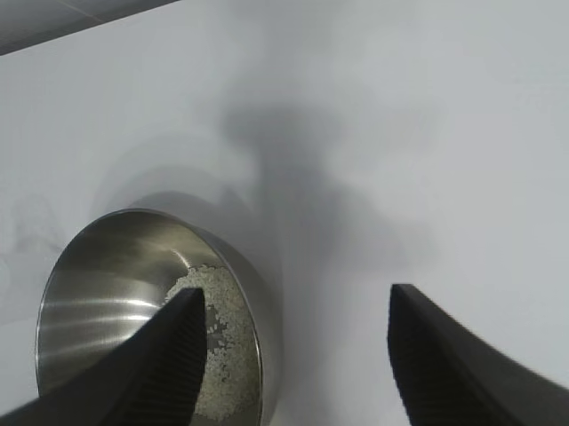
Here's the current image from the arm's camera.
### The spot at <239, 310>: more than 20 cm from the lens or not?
Yes.

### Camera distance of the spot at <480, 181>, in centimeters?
Around 31.1 cm.

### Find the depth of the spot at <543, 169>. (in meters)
Around 0.297 m.

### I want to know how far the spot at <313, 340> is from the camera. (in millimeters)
Around 343 mm.

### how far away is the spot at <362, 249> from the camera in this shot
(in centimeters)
Around 33.7 cm.

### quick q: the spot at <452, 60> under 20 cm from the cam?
No.

